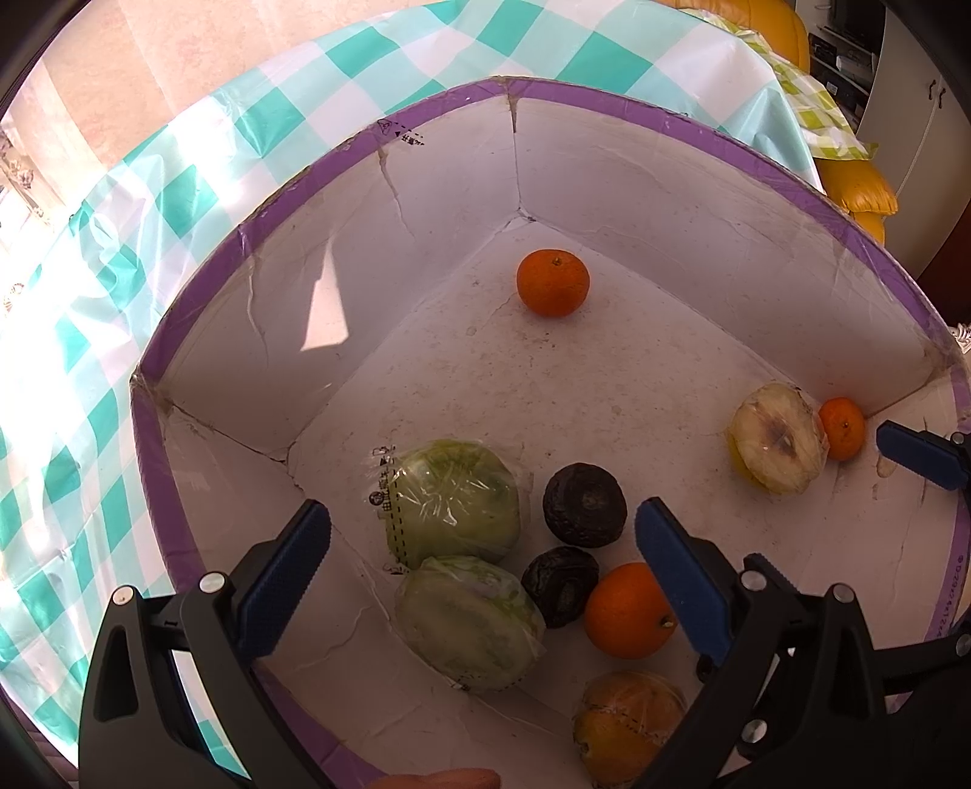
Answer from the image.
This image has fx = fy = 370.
Operator: Considering only width, is the orange fruit at (551, 278) narrow enough to pass between fingers opened to 9 centimeters?
Robot: Yes.
Operator: In the frame, which way do you look from the orange fruit at (551, 278) to find the dark wrinkled fruit at (561, 576): down or up?
Robot: Down.
